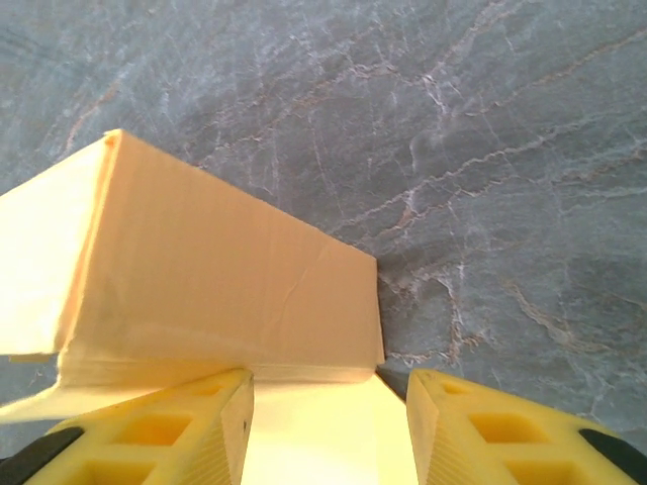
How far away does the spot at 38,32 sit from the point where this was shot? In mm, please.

377

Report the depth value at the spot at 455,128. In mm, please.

138

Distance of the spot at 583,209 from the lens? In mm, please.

114

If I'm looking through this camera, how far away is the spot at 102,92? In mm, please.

290

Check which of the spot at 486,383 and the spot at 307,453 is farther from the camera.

spot at 307,453

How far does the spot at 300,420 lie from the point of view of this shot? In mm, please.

158

